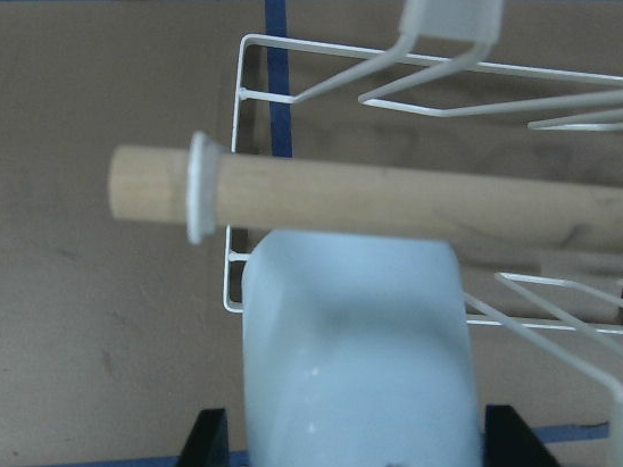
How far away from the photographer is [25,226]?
259mm

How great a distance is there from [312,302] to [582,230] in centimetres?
7.2

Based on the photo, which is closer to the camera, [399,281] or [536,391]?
[399,281]

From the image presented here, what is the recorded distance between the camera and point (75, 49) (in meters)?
0.251

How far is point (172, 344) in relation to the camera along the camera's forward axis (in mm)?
271

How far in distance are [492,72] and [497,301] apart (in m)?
0.120

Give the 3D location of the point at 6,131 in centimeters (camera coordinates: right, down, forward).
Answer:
(-14.6, -4.9, 25.3)

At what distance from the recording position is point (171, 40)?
0.254 meters

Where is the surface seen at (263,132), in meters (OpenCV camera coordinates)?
(-0.024, -0.050, 0.262)

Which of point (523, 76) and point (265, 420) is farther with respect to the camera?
point (523, 76)

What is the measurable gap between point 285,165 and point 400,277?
0.068 m

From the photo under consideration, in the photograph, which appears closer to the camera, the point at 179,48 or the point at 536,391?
the point at 179,48

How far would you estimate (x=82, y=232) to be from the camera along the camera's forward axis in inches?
10.29

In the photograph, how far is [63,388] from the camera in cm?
26.9

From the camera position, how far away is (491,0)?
0.357 ft

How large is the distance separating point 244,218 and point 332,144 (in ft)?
0.588

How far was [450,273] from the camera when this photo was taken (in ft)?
0.533

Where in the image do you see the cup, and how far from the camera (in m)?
(358, 352), 0.135 m
